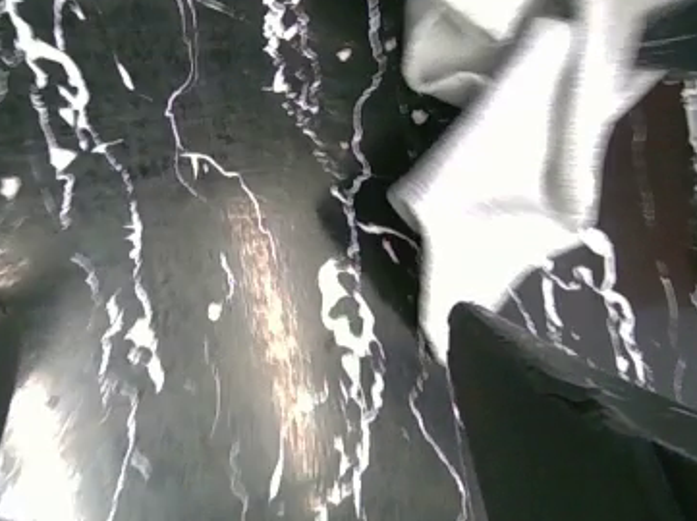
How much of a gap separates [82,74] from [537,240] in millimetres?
227

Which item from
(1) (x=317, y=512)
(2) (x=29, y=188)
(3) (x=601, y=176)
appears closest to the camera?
(2) (x=29, y=188)

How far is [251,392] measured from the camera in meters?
0.301

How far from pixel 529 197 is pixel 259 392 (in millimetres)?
166

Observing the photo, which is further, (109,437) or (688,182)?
(688,182)

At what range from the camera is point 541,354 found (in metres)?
0.123

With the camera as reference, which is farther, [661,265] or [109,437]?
[661,265]

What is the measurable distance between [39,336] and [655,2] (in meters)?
0.338

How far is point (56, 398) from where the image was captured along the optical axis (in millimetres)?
254

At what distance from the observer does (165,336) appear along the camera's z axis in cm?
27.9

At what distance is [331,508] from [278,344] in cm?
7.5

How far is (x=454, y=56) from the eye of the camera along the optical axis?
36.5cm

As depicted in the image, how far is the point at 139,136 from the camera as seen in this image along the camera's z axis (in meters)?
0.272

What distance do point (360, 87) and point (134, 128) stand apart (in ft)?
0.356

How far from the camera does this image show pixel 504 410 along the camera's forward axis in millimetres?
121

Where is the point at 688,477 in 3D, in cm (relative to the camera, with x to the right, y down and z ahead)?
(3.2, 2.0, 7.6)

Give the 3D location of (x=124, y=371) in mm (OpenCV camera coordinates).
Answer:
(-82, 41, 269)

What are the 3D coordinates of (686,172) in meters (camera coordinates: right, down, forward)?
(0.204, -0.054, 0.485)

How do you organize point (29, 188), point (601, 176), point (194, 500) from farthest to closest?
point (601, 176), point (194, 500), point (29, 188)

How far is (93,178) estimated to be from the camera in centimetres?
26.1

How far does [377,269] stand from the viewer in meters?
0.339

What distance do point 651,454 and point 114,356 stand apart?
21.7 cm
